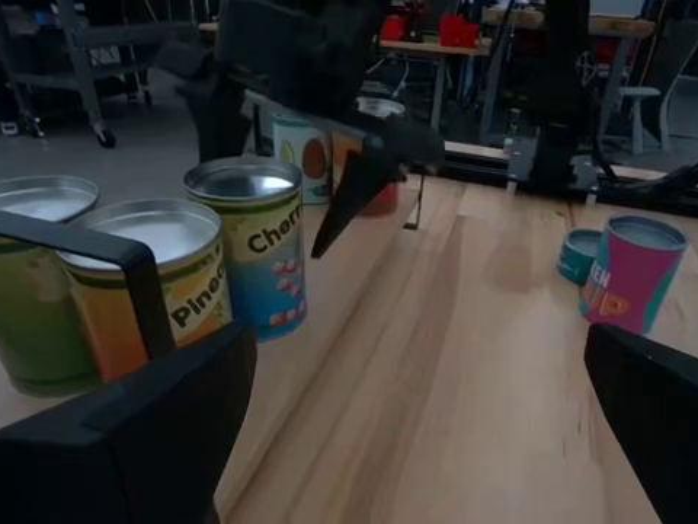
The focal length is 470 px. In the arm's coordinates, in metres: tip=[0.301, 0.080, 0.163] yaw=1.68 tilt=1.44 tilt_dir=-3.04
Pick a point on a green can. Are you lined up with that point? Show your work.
Green can: pixel (22, 277)
Going straight down, the gripper lands: below the picture
Offset right in the picture ≈ -0.175 m
Offset up in the picture ≈ 0.098 m
Picture right, in the arm's axes = (cos(yaw), sin(yaw)) = (cos(1.68), sin(1.68)) = (-0.109, 0.994)
Picture up, in the arm's axes = (-sin(yaw), cos(yaw)) = (-0.994, -0.109)
Move = offset right × picture right + offset up × picture up = -0.175 × (-0.109, 0.994) + 0.098 × (-0.994, -0.109) = (-0.078, -0.185) m
Target = tip + move = (0.301, 0.080) + (-0.078, -0.185) = (0.223, -0.105) m
Distance to move = √((-0.078)² + (-0.185)²) = 0.201 m
Lined up (within 0.02 m)? 0.201 ≥ 0.02, so no
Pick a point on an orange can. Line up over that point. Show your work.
Orange can: pixel (195, 299)
Going straight down, the gripper lands: below the picture
Offset right in the picture ≈ -0.095 m
Offset up in the picture ≈ 0.092 m
Picture right, in the arm's axes = (cos(yaw), sin(yaw)) = (cos(1.68), sin(1.68)) = (-0.109, 0.994)
Picture up, in the arm's axes = (-sin(yaw), cos(yaw)) = (-0.994, -0.109)
Move = offset right × picture right + offset up × picture up = -0.095 × (-0.109, 0.994) + 0.092 × (-0.994, -0.109) = (-0.081, -0.104) m
Target = tip + move = (0.301, 0.080) + (-0.081, -0.104) = (0.220, -0.024) m
Distance to move = √((-0.081)² + (-0.104)²) = 0.132 m
Lined up before moving (within 0.02 m)? 0.132 ≥ 0.02, so no
